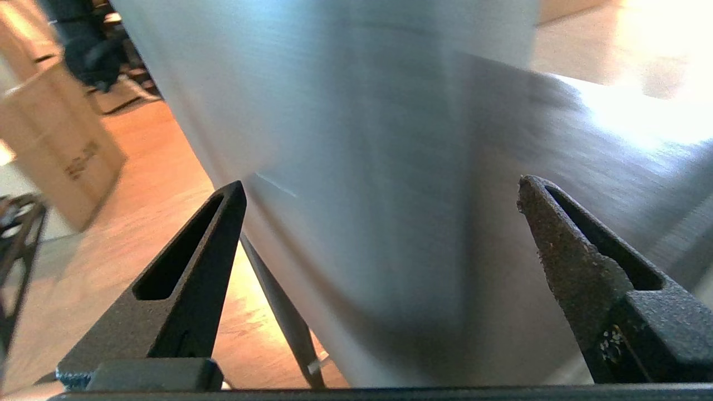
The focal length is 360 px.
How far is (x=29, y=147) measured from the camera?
111.0 centimetres

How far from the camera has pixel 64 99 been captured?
51.30 inches

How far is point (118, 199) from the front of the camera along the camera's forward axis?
4.558 ft

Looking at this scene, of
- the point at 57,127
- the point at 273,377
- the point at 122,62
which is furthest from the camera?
the point at 57,127

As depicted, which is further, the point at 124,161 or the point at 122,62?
the point at 124,161

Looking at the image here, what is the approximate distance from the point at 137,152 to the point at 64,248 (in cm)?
61.6

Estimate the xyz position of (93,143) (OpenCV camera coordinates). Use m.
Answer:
(-1.075, -0.248, 1.411)

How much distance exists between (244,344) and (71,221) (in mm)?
862

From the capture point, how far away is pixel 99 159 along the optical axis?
4.689ft

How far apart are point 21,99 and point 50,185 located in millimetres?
278

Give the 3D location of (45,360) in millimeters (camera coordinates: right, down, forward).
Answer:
(-791, 386, 885)

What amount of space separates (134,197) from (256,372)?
0.976 m

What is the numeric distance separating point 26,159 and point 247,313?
87.6cm

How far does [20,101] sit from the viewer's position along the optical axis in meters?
1.114

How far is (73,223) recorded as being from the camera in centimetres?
123.3

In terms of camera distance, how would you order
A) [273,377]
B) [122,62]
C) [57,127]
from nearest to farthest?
[122,62] → [273,377] → [57,127]

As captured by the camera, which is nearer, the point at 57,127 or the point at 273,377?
the point at 273,377

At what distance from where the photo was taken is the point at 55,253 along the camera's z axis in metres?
1.185

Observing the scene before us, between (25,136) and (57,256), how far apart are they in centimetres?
39.5

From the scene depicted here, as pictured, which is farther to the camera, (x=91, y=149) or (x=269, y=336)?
(x=91, y=149)

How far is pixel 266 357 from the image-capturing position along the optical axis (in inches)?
32.28

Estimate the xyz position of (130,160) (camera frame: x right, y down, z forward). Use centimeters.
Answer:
(-105.2, -20.3, 161.1)

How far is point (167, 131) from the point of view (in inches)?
70.99
